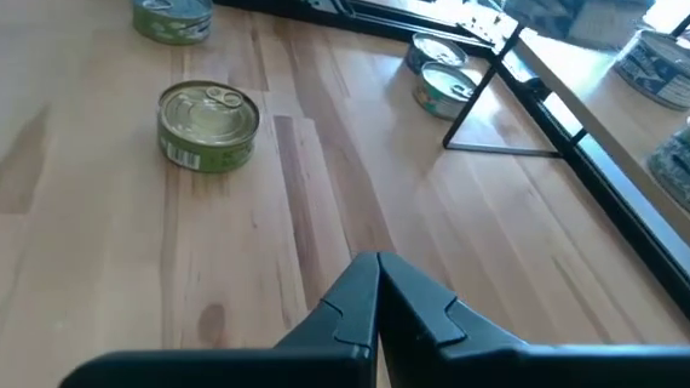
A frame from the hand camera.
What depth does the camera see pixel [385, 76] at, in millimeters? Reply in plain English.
The camera depth at pixel [385, 76] is 539mm.

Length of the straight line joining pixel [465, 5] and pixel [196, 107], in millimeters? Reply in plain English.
The real-world distance between pixel [465, 5] and pixel [196, 107] is approximately 660mm.

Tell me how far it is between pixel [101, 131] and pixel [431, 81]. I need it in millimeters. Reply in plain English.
The Euclidean distance from pixel [101, 131] to pixel [431, 81] measures 370mm.

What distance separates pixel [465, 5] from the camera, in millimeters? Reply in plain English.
Judging by eye, pixel [465, 5] is 792mm from the camera.

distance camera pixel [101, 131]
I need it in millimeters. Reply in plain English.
The camera is separated from pixel [101, 131] by 324mm.

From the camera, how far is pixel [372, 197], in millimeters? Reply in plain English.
Looking through the camera, pixel [372, 197] is about 376mm away.

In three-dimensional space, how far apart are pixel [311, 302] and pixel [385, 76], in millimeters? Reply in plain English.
The straight-line distance between pixel [311, 302] and pixel [385, 76] is 358mm.

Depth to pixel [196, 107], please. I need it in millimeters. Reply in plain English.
From where the picture was taken, pixel [196, 107] is about 337mm away.

